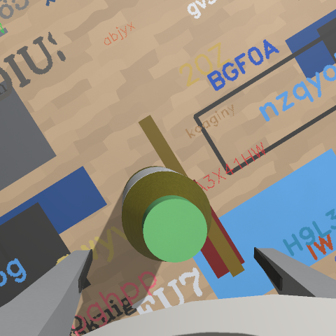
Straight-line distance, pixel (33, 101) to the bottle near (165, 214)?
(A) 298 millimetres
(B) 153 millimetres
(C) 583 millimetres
(B)

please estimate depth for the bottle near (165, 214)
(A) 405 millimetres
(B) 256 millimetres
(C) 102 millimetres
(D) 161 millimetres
(D)

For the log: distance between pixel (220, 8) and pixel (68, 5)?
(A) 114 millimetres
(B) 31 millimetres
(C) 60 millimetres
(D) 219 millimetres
(A)

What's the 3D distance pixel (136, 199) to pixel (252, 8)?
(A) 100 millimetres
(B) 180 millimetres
(B)

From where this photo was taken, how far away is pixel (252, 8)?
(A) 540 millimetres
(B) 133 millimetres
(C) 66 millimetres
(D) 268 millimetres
(D)

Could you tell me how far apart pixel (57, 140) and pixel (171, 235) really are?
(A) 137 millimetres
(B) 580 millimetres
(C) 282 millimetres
(A)

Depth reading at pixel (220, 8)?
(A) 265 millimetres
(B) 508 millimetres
(A)

